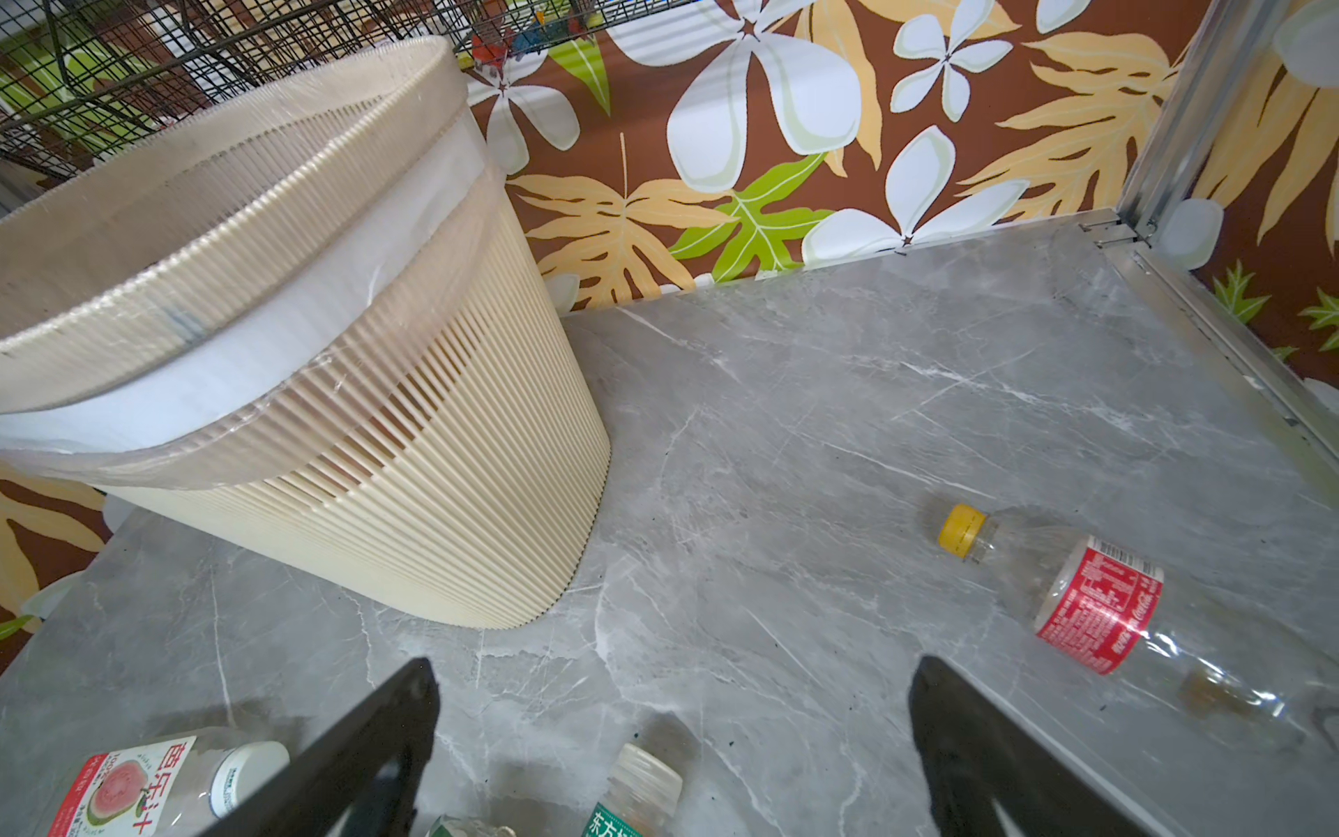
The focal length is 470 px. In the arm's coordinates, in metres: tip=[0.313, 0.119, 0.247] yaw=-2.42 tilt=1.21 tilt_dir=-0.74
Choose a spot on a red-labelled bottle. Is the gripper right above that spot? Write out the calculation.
Red-labelled bottle: at (1095, 610)
Spot straight below the gripper: (779, 804)
Offset right in the image ≈ 0.171 m
Offset up in the image ≈ 0.066 m
Image right, in the arm's axes = (cos(yaw), sin(yaw)) = (cos(-2.42), sin(-2.42)) = (-0.751, -0.661)
Image up, in the arm's axes = (-sin(yaw), cos(yaw)) = (0.661, -0.751)
Move = offset right × image right + offset up × image up = 0.171 × (-0.751, -0.661) + 0.066 × (0.661, -0.751) = (-0.085, -0.163) m
Goal = tip + move = (0.313, 0.119) + (-0.085, -0.163) = (0.228, -0.044) m
Distance to move = √((-0.085)² + (-0.163)²) = 0.184 m
Lined up (within 0.02 m)? 0.184 ≥ 0.02, so no
